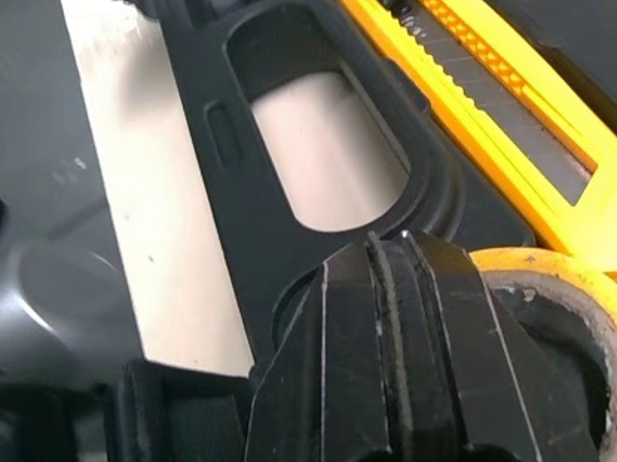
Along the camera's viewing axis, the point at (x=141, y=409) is 3.5 in out.
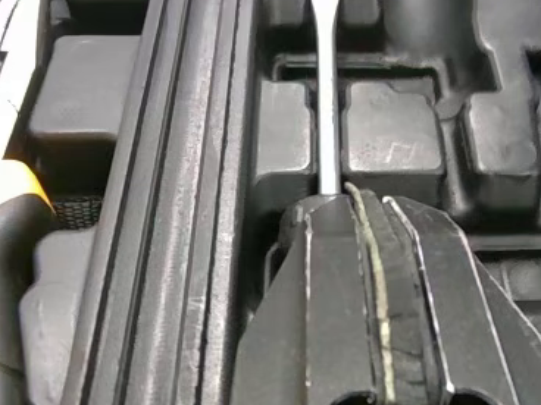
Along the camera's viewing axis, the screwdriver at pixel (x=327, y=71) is 5.3 in out.
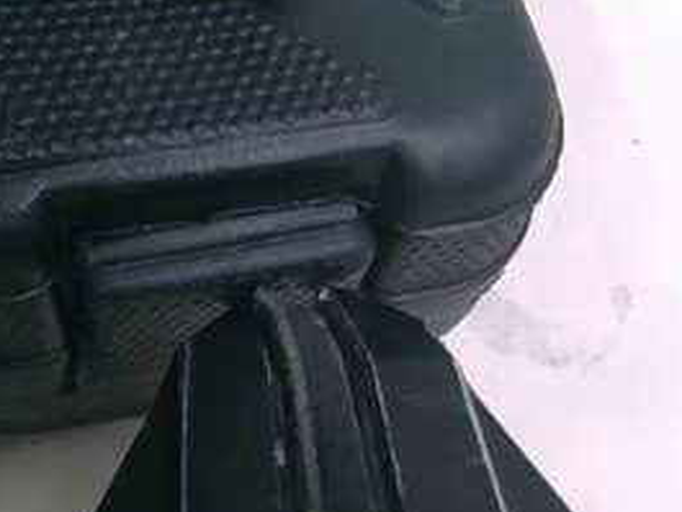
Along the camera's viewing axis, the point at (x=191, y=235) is 3.4 in out.
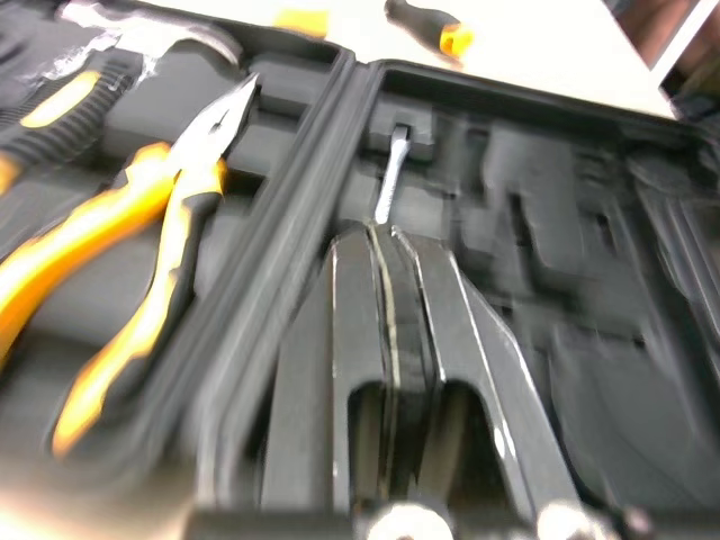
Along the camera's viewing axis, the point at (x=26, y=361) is 4.7 in out.
